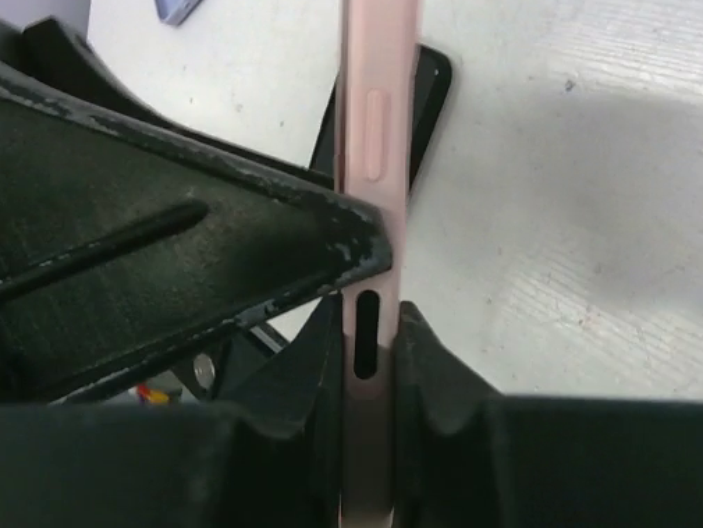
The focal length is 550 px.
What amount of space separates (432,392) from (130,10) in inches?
21.70

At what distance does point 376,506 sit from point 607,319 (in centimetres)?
16.9

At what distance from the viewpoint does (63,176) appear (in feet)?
0.322

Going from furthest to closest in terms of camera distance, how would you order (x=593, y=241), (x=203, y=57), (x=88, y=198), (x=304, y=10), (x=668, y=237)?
(x=203, y=57), (x=304, y=10), (x=593, y=241), (x=668, y=237), (x=88, y=198)

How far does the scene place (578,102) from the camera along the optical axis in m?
0.242

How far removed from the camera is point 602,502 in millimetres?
30

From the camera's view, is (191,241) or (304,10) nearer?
(191,241)

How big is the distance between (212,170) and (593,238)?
0.199 meters

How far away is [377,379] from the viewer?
113 mm

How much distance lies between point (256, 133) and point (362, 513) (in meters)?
0.330

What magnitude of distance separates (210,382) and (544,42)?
1.175ft

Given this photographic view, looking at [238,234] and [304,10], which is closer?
[238,234]

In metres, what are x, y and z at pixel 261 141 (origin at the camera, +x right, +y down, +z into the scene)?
(-0.066, -0.090, 0.402)

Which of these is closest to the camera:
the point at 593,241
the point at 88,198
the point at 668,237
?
the point at 88,198

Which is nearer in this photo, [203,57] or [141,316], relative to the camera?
[141,316]

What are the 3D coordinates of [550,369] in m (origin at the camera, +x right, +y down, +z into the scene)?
(0.098, 0.052, 0.266)

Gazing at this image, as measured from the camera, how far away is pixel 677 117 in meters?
0.215

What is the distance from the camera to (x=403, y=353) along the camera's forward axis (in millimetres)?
105

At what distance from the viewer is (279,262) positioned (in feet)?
0.339

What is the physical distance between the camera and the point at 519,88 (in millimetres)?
261

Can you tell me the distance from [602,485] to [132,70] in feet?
1.891

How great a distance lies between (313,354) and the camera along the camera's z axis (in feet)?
0.334

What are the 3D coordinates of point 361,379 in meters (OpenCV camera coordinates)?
(0.002, 0.023, 0.113)
